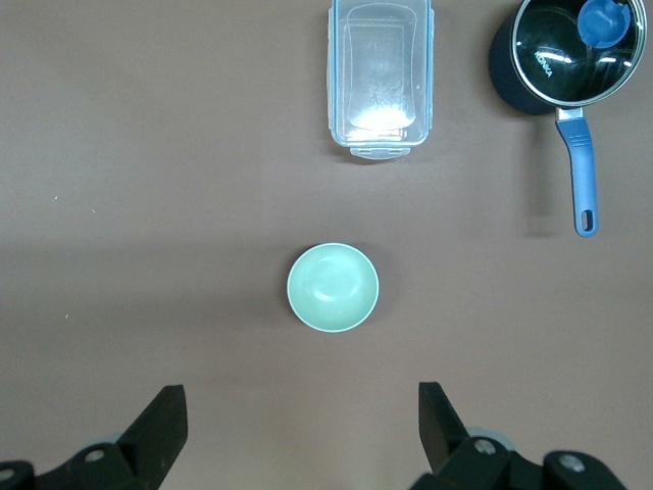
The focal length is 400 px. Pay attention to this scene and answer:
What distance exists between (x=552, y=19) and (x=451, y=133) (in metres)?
0.185

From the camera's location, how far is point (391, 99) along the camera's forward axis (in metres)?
0.530

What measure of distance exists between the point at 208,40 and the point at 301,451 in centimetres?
66.3

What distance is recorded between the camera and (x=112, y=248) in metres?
0.610

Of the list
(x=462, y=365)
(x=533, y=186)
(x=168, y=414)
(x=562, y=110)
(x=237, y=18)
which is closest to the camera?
(x=168, y=414)

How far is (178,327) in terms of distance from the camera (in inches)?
24.79

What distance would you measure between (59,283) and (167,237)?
0.190 m

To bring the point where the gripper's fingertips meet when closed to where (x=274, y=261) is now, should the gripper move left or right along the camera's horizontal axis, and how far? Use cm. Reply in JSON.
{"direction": "left", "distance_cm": 7.3}

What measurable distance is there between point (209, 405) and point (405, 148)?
20.08 inches

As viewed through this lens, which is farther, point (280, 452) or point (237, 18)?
point (280, 452)

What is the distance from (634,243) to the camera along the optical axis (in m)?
0.615

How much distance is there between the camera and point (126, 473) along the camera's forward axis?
9.5 centimetres

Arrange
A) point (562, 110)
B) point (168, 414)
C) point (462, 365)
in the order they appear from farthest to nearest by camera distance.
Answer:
1. point (462, 365)
2. point (562, 110)
3. point (168, 414)

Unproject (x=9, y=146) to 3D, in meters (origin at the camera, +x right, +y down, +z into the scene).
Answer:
(-0.478, -0.150, 0.585)

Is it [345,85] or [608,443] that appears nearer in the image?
[345,85]

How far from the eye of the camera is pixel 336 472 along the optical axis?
2.198 feet

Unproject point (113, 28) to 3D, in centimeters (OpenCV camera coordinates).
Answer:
(-30.9, -31.3, 56.1)

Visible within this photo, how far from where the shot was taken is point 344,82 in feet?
1.720

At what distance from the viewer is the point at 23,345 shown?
2.070 feet

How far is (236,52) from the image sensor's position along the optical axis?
568 mm

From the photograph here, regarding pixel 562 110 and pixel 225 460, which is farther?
pixel 225 460

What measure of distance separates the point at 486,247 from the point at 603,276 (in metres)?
0.198

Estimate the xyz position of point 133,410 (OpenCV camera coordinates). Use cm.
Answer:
(-32.4, 27.2, 64.8)

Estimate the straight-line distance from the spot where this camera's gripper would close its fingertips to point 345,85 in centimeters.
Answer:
45.5

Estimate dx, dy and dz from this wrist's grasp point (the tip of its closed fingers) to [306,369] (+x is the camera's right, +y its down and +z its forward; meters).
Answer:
(-0.026, 0.139, 0.477)

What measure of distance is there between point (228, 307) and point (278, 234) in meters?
0.142

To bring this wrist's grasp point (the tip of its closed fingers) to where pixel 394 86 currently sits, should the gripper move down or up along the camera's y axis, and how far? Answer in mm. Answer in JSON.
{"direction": "up", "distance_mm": 275}
